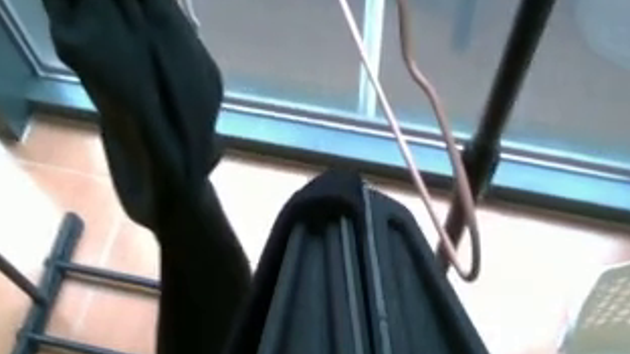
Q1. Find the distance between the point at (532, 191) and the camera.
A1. roughly 1.47 meters

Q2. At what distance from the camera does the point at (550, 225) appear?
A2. roughly 1.47 meters

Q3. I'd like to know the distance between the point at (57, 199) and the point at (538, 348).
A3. roughly 1.13 meters

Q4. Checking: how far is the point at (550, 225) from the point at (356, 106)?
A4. roughly 0.52 meters

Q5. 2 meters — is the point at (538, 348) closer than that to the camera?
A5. yes

